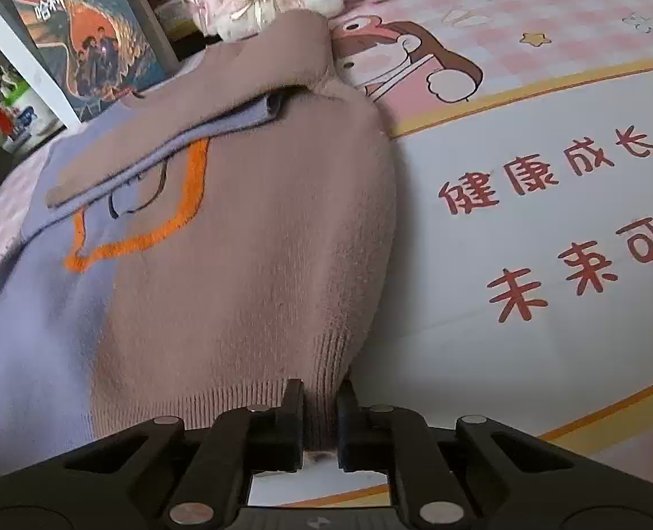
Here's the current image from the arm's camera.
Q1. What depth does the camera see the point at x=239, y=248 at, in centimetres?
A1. 20.6 centimeters

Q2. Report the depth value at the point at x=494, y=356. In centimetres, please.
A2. 15.4 centimeters

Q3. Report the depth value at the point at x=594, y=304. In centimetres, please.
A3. 14.9 centimeters

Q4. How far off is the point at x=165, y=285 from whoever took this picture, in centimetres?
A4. 21.3 centimeters

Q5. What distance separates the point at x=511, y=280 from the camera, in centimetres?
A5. 17.0 centimeters

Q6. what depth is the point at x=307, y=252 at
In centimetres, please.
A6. 18.7 centimeters

